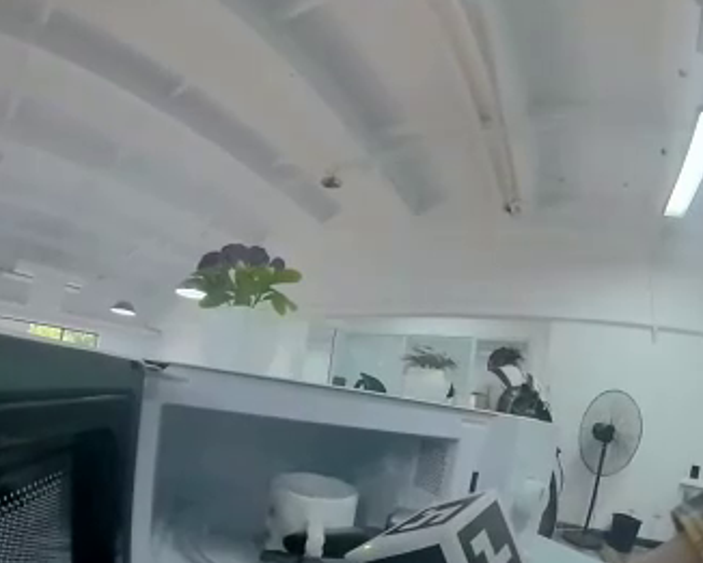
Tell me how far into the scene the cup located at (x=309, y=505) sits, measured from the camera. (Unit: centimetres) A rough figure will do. 26 cm
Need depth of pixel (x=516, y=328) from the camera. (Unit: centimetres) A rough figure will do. 366 cm
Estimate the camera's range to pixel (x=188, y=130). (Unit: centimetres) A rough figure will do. 333 cm
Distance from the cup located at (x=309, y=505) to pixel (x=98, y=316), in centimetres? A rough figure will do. 622 cm
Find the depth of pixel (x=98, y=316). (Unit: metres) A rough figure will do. 4.70 m
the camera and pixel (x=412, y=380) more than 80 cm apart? no
